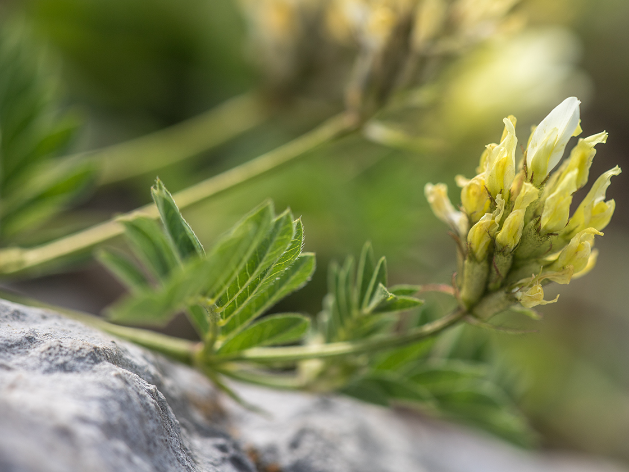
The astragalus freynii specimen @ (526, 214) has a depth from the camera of 11.1 cm.
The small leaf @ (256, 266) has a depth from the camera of 10.3 cm.
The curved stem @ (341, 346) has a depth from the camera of 11.9 cm.
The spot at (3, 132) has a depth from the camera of 15.7 cm.
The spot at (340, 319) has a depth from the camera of 12.4 cm.
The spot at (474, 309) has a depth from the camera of 11.3 cm.
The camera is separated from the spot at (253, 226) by 9.8 cm.
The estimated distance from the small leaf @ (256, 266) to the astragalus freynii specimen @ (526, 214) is 3.6 cm.
